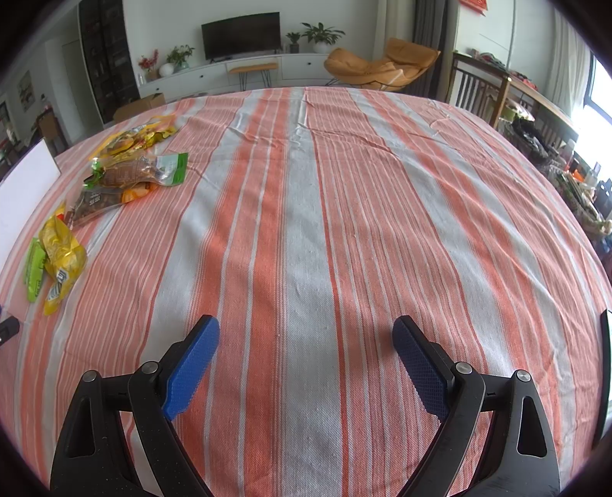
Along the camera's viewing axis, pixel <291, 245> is 14.3cm out.
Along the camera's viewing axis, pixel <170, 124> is 29.4cm out.
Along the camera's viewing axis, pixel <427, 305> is 11.6cm out.
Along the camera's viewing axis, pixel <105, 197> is 15.8cm out.
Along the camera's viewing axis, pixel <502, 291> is 11.7cm out.
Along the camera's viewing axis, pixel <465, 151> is 23.4cm out.
